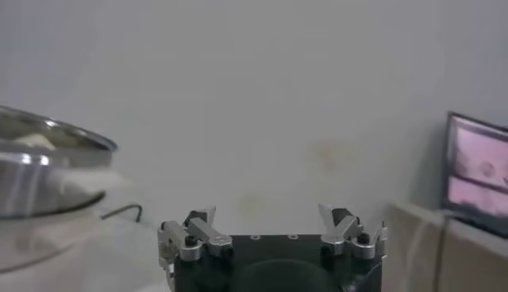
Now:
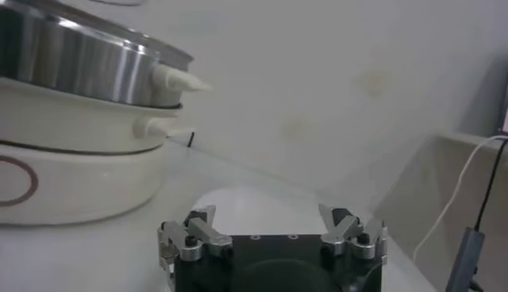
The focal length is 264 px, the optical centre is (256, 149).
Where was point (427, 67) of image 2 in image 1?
[374, 137]
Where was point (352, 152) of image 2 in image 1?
[309, 223]
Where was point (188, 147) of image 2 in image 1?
[136, 222]
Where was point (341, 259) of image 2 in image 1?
on the gripper
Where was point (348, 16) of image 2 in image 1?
[295, 91]
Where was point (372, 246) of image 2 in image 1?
on the gripper
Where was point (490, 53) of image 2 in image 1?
[428, 125]
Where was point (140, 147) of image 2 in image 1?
[34, 258]
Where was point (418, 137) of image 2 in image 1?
[374, 206]
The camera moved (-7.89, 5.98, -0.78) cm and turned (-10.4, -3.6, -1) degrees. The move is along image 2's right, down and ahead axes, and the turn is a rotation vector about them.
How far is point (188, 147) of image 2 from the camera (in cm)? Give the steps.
In image 1: (136, 222)
Lens distortion: small
Corrected for the turn = (136, 222) rotated by (10.4, 3.6, 1) degrees = (158, 169)
Disparity in x = 158 − 188 = -30 px
Pixels from centre = 158 − 256 = -98 px
Depth = (focal length × move right − pixels from centre × move ahead) / disparity = (264 × (-7.89) − (-98) × (-0.78)) / (-30) = (-2082.96 − 76.44) / (-30) = -2159.4 / (-30) = 72.0 cm
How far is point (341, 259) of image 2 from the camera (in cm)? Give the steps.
In image 1: it moves with the camera, so can't triangulate
Estimated depth ≈ 14.3 cm
